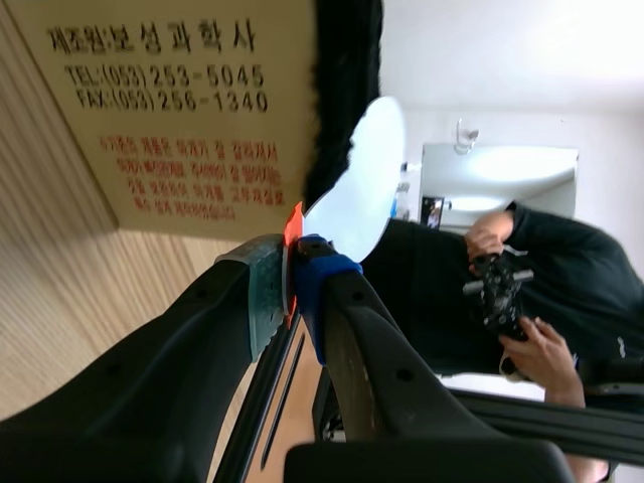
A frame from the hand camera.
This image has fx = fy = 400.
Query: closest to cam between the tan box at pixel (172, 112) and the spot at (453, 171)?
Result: That's the tan box at pixel (172, 112).
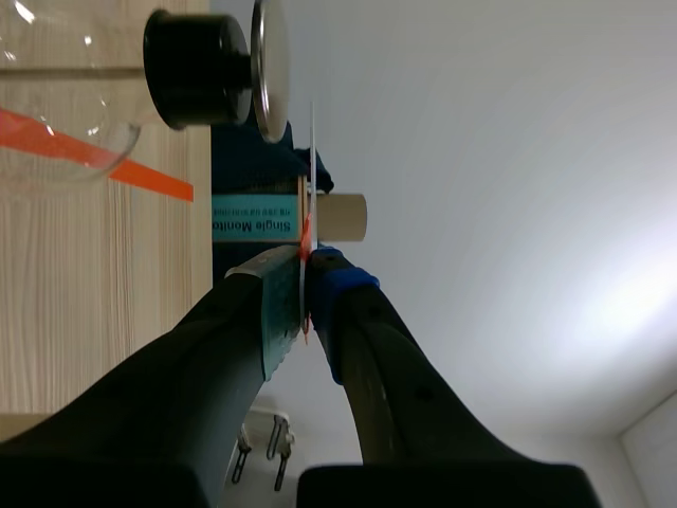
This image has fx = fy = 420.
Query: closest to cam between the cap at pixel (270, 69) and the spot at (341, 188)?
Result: That's the cap at pixel (270, 69).
